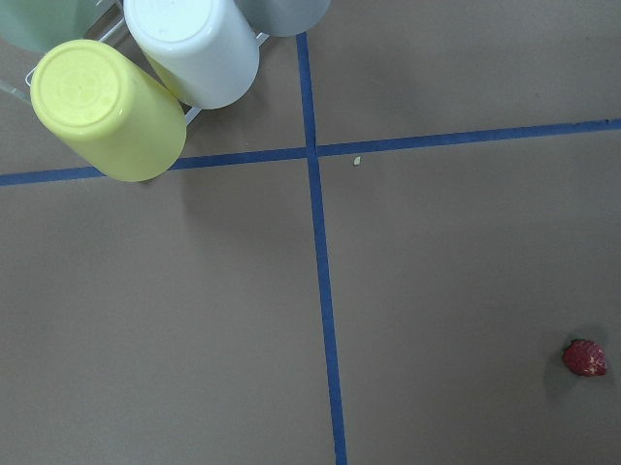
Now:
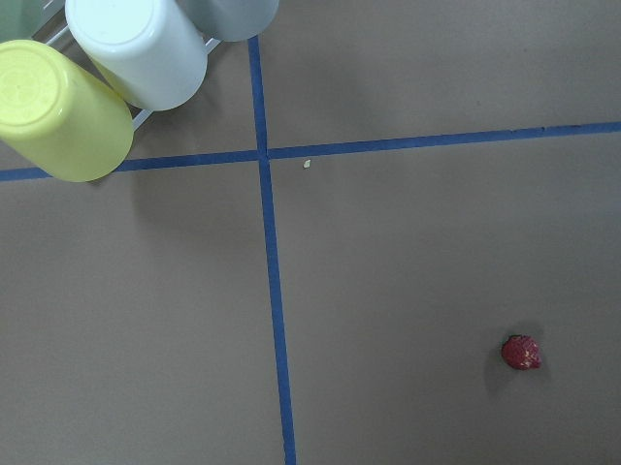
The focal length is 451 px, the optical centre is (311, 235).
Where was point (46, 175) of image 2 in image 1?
[100, 175]
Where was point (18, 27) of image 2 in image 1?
[73, 27]
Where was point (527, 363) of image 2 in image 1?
[592, 370]
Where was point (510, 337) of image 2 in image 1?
[573, 342]
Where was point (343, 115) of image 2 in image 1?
[393, 110]
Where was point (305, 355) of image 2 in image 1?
[355, 356]
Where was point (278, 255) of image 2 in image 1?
[328, 254]
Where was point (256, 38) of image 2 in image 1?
[305, 32]
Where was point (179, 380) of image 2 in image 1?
[229, 379]
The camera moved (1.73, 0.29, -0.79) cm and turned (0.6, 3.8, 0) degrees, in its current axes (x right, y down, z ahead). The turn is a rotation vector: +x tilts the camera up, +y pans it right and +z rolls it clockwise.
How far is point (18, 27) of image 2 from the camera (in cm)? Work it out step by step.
In image 1: (73, 27)
Lens distortion: small
Corrected for the turn = (73, 27) rotated by (-0.6, -3.8, 0) degrees = (35, 25)
Disparity in x = 35 - 18 = 17 px
Pixels from centre = 35 - 311 = -276 px
Depth = (focal length × move right - pixels from centre × move ahead) / disparity = (451 × 1.73 - (-276) × (-0.79)) / 17 = (780.23 - 218.04) / 17 = 562.19 / 17 = 33.1 cm
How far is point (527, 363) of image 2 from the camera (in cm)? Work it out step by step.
In image 1: (592, 370)
Lens distortion: small
Corrected for the turn = (592, 370) rotated by (-0.6, -3.8, 0) degrees = (553, 370)
Disparity in x = 553 - 527 = 26 px
Pixels from centre = 553 - 311 = 242 px
Depth = (focal length × move right - pixels from centre × move ahead) / disparity = (451 × 1.73 - 242 × (-0.79)) / 26 = (780.23 - (-191.18)) / 26 = 971.41 / 26 = 37.4 cm
